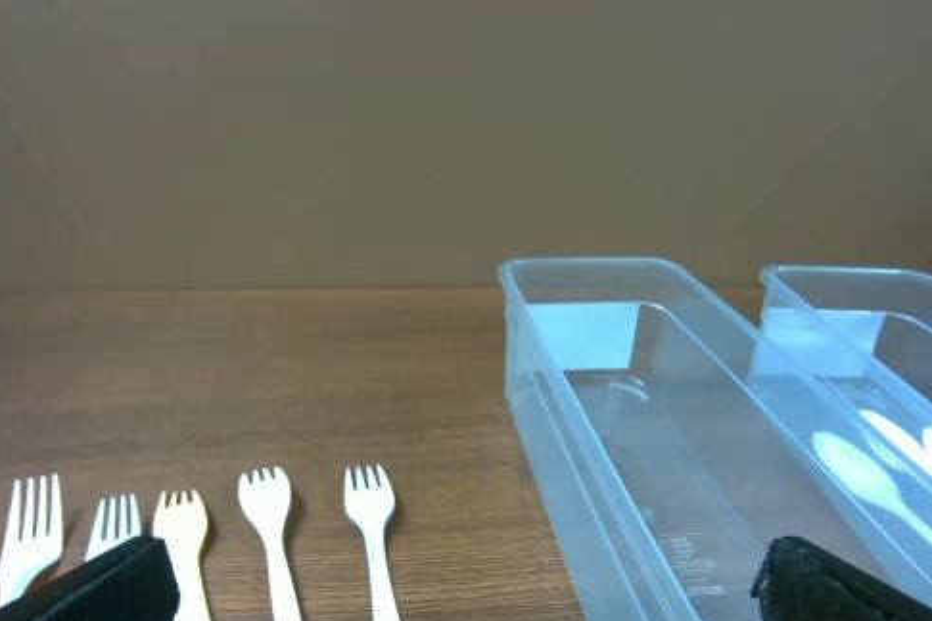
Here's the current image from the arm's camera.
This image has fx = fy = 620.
- If we only count the gripper's forward direction, how far is the white plastic fork at (35, 543) from the fingertips? (in m)
= 0.169
- Side offset from my fingertips to the white plastic fork at (35, 543)? (in m)
= left 0.225
